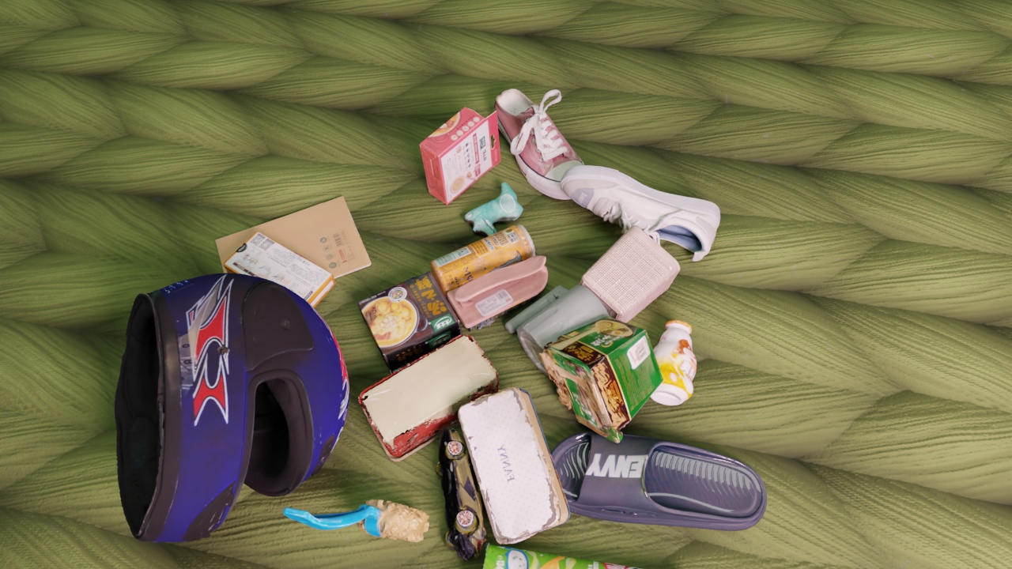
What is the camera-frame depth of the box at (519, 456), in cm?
85.5
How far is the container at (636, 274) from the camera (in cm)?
100.0
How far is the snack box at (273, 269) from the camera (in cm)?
106.1
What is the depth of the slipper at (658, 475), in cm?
86.1
